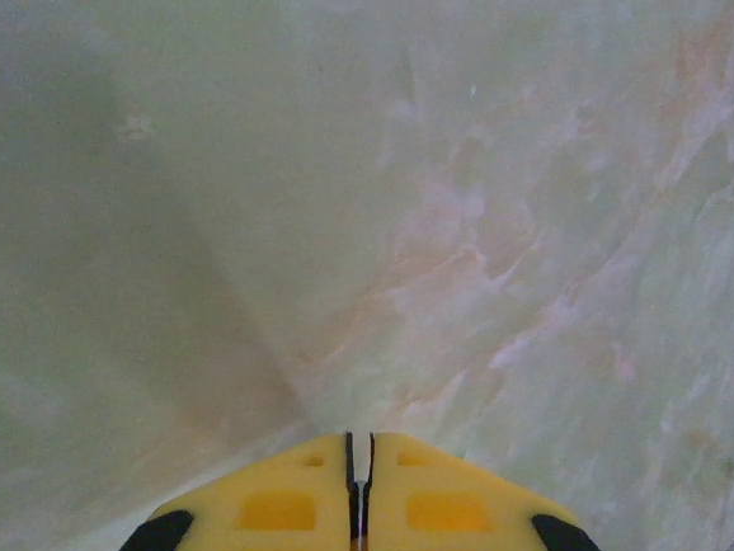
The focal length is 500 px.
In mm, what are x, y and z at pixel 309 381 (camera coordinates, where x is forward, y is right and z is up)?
(103, -12, -22)

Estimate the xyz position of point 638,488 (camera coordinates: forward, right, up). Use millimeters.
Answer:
(226, 122, -96)

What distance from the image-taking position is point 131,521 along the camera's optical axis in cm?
8.8

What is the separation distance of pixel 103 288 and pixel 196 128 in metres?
0.029

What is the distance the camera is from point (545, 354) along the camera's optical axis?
0.152 meters

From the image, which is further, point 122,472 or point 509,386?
point 509,386

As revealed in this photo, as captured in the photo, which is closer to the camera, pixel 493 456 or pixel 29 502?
pixel 29 502

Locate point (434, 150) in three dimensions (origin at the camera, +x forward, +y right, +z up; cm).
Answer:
(10.6, 1.4, 2.7)

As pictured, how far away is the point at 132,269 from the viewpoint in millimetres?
77

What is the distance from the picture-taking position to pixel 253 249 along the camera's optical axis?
88mm

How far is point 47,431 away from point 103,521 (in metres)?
0.021

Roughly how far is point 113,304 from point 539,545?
6.8 cm

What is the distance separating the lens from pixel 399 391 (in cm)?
11.9

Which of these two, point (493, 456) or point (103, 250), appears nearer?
point (103, 250)

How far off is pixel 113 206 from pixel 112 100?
15 mm

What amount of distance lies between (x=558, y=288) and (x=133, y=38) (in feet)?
0.407

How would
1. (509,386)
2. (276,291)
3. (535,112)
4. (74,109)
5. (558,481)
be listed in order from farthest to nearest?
(558,481)
(509,386)
(535,112)
(276,291)
(74,109)

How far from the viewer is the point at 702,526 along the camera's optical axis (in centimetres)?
30.3

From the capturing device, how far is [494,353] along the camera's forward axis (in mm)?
137

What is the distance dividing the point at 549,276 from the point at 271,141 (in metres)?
0.092

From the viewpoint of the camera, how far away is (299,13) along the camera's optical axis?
8.2 centimetres

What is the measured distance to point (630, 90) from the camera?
14.3 centimetres

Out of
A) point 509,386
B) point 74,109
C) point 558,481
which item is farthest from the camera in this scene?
point 558,481
